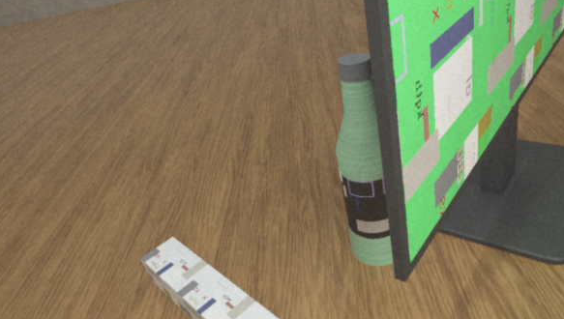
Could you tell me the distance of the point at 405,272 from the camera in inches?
12.06

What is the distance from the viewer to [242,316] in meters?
0.432

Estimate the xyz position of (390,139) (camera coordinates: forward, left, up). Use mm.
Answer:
(252, -61, 11)

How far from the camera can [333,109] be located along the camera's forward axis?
0.852 metres

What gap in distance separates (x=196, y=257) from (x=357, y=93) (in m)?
0.263

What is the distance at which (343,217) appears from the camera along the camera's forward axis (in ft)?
1.898

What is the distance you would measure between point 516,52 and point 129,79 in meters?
1.081

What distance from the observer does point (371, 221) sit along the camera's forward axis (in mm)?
465

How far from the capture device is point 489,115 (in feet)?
1.300

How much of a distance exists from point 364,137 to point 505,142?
0.634 ft

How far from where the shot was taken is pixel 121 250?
618mm

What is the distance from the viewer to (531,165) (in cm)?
57.2

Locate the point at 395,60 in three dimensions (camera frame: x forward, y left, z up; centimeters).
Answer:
(23.6, -6.0, 5.2)

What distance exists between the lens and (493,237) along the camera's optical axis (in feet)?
1.585

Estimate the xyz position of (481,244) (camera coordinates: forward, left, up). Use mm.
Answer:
(488, -218, -93)

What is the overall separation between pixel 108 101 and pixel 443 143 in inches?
39.70
